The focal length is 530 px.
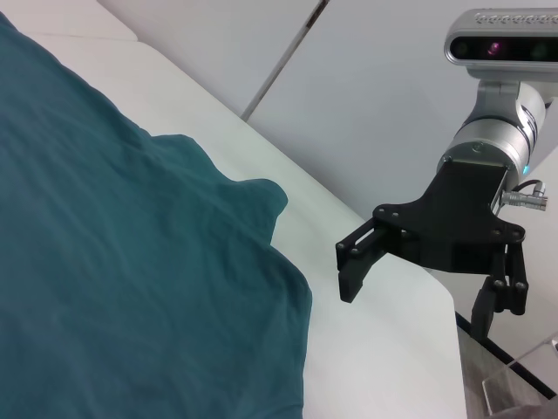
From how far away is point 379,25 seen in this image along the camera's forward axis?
71.5cm

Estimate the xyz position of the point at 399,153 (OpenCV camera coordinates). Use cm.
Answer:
(18.0, -8.5, 75.8)

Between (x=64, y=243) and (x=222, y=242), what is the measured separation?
0.471 ft

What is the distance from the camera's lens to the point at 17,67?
1.560 ft

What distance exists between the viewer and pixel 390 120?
0.747m

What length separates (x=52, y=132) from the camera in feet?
1.411

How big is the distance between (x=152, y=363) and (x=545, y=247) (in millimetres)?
2034

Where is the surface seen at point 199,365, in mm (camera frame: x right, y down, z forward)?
(-45, 93, 327)

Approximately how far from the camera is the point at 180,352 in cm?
32.5

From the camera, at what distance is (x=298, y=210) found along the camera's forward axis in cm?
63.9

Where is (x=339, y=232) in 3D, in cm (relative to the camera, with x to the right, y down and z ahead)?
(8.4, 2.5, 66.6)

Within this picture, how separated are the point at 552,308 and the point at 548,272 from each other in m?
0.153

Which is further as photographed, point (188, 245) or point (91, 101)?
point (91, 101)

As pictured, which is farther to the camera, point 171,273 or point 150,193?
point 150,193

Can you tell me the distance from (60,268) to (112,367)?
7.3 centimetres

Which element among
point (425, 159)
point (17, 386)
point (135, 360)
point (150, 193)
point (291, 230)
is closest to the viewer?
point (17, 386)

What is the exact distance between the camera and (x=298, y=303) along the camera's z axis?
445 millimetres

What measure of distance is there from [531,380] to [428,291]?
6.077 feet

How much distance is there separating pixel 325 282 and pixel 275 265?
3.43 inches

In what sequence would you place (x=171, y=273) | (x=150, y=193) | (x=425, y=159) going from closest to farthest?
(x=171, y=273), (x=150, y=193), (x=425, y=159)

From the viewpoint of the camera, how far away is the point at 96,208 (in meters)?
0.388

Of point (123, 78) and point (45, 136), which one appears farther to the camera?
point (123, 78)

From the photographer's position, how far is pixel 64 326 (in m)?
0.288
